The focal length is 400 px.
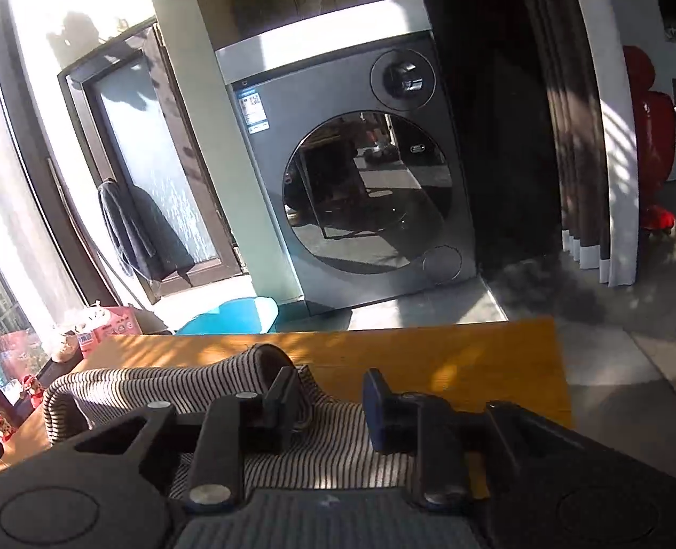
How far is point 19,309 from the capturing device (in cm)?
108.4

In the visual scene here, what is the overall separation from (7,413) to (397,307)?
125.7 cm

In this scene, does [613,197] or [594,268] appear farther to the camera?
[594,268]

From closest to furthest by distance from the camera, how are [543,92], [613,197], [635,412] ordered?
[635,412] < [613,197] < [543,92]

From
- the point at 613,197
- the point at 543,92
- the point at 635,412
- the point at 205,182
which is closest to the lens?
the point at 635,412

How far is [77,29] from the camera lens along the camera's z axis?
944 mm

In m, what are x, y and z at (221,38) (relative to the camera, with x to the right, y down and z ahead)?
(-0.366, -0.755, 1.075)

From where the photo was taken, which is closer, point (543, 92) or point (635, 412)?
point (635, 412)

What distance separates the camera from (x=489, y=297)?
1.180 metres

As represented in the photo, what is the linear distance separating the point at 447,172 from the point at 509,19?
528 mm

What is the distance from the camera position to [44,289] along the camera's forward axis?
4.037 feet

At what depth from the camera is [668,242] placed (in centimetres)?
107.5

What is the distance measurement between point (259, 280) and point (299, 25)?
0.835 meters

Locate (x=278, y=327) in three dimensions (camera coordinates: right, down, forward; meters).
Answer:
(-0.204, 0.180, 1.352)

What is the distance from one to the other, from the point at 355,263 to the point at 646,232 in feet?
3.635

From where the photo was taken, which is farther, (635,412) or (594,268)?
(594,268)

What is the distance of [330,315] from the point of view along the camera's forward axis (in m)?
1.364

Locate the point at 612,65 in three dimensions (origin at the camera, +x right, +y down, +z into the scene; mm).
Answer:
(675, -516, 705)

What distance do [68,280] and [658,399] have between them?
189.8 cm

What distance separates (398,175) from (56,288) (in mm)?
1336

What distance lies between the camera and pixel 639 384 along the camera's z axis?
68.6 cm

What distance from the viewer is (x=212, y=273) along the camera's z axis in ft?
4.471

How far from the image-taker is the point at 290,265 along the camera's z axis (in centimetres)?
131.5
